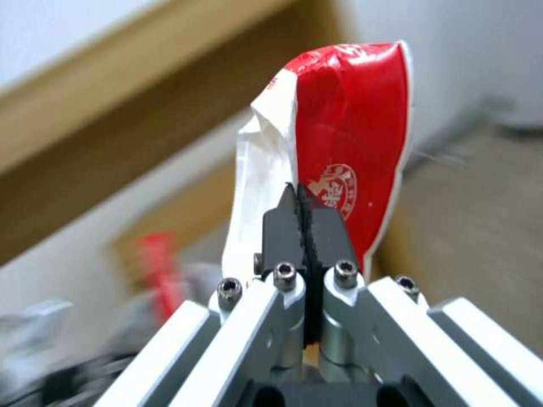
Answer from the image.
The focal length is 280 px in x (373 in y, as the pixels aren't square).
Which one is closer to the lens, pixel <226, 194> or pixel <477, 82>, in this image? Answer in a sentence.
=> In the comparison between pixel <226, 194> and pixel <477, 82>, the closer to the camera is pixel <226, 194>.
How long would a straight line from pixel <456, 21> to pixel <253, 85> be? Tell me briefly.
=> Straight-line distance, pixel <456, 21> to pixel <253, 85>: 117.6 cm.
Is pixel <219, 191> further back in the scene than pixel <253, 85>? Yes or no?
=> No.
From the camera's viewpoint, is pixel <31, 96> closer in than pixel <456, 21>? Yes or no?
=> Yes.
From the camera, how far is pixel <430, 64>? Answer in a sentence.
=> The image puts pixel <430, 64> at a depth of 137.8 cm.
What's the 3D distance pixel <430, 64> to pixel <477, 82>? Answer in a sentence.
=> The straight-line distance between pixel <430, 64> and pixel <477, 82> is 29.0 cm.
